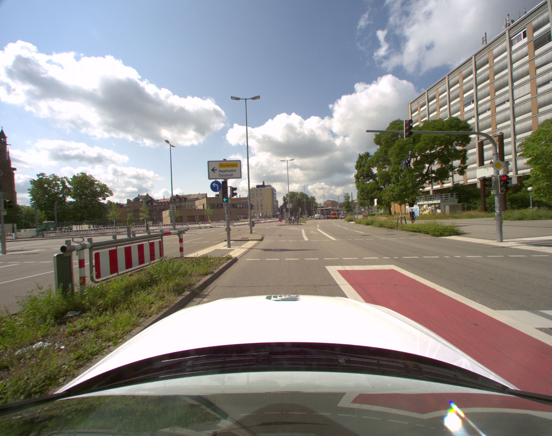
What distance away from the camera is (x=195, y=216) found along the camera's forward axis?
178 feet

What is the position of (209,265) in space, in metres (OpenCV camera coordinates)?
(-2.17, 1.46, 6.33)

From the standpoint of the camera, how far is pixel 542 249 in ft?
25.4

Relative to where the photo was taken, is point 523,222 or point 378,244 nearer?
point 378,244

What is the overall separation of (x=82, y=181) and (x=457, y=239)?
3929 inches

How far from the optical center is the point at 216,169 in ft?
35.1

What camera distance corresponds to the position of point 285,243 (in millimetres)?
11968

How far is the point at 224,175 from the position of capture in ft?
35.1

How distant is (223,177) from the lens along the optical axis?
421 inches

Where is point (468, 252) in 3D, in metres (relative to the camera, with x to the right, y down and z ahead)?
(7.15, 1.33, 7.84)

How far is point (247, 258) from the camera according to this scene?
25.6 feet

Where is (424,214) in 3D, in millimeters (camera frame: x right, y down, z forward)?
(21383, -335, 30486)

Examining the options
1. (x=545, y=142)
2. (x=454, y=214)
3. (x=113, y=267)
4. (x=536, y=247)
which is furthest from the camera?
(x=454, y=214)

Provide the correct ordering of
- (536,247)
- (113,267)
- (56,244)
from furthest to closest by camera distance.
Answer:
1. (56,244)
2. (536,247)
3. (113,267)

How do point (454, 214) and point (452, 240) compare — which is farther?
point (454, 214)

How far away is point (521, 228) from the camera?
13440mm

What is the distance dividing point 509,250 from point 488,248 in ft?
2.03

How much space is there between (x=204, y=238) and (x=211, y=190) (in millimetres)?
7591

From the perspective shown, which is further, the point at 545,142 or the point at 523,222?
the point at 523,222

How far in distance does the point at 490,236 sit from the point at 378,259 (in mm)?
9345

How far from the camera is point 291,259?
295 inches

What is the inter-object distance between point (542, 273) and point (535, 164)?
11.3m

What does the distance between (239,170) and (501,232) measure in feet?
52.5
